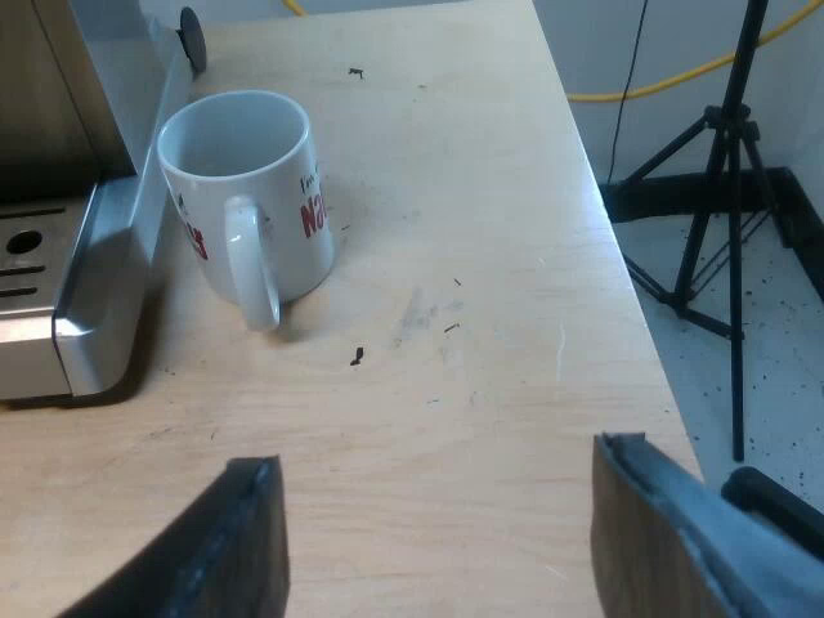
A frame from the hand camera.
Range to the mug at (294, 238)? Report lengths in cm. Estimated at 43.7 cm.
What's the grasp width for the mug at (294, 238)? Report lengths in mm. Best guess: 79 mm.
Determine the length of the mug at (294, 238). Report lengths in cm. It's 14.0 cm long.
